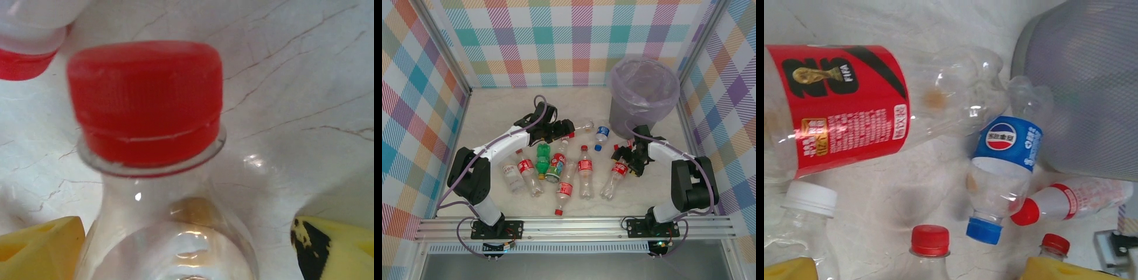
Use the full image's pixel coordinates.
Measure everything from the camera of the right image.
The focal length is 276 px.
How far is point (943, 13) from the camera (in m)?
0.25
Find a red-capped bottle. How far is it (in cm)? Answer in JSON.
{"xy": [928, 240], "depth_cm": 20.5}
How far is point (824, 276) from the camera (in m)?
0.20
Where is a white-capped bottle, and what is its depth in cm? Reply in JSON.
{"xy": [804, 230], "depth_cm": 19.0}
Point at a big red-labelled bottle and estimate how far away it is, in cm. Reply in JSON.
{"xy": [838, 104], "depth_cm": 13.0}
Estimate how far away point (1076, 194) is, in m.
0.33
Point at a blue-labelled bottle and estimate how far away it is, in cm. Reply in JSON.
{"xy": [1003, 144], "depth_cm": 23.8}
